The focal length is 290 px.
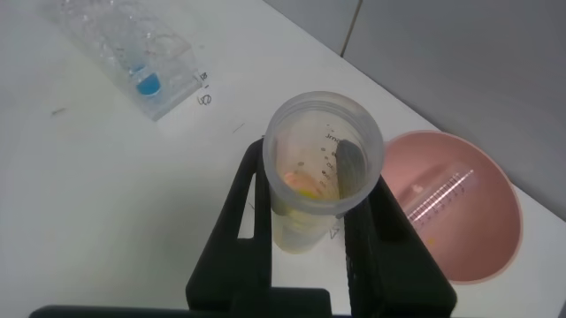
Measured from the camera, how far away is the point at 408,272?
6.9 cm

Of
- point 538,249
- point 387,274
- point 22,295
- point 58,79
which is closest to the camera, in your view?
point 387,274

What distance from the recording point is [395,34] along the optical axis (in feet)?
1.112

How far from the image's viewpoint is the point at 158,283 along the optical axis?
0.963 feet

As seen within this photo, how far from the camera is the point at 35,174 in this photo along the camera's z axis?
330 millimetres

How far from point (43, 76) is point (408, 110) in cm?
50.0

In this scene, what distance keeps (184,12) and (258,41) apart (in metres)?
0.130

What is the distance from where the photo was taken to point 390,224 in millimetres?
82

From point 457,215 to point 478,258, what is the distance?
0.055m

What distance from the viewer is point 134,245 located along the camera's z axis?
30.7 centimetres

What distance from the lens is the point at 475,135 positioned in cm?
35.6

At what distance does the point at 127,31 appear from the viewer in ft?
1.354

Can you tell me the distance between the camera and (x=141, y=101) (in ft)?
1.237

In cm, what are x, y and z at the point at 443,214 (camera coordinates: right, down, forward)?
(18.5, 5.9, 32.4)

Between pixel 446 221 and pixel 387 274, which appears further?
pixel 446 221

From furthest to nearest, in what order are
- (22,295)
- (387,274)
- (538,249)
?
(538,249)
(22,295)
(387,274)

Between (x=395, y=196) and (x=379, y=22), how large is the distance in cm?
20.9

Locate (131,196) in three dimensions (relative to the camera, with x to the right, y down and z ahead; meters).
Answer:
(-0.171, 0.039, 0.327)

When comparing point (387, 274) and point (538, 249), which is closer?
point (387, 274)

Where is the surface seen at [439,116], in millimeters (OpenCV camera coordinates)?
(209, -60, 375)

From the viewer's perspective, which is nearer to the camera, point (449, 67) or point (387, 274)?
point (387, 274)

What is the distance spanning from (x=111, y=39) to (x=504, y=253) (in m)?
0.539

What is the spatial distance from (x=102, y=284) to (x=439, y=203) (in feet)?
1.212
